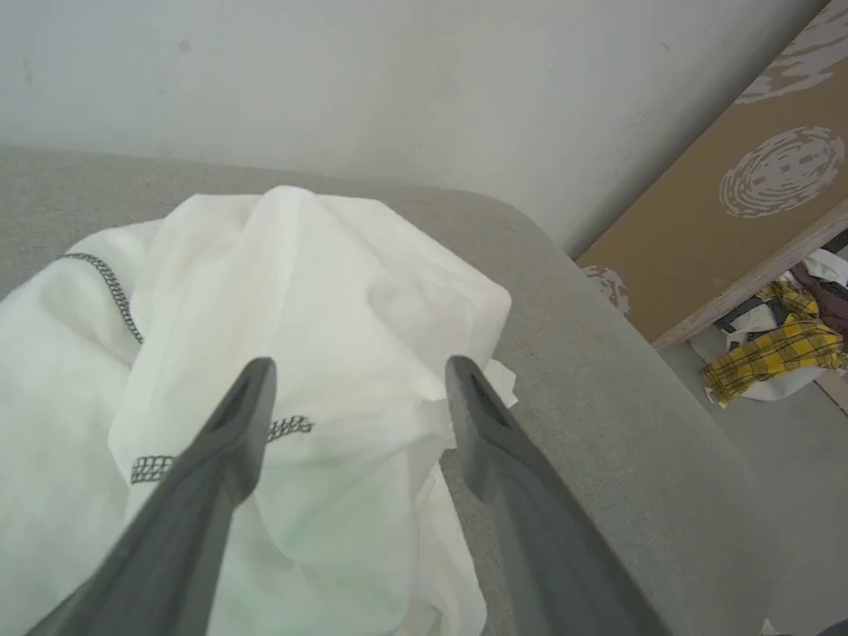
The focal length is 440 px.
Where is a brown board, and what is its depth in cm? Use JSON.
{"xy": [786, 177], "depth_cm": 69.4}
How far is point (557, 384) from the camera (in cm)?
33.1
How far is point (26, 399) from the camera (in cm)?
16.7
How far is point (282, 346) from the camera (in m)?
0.154
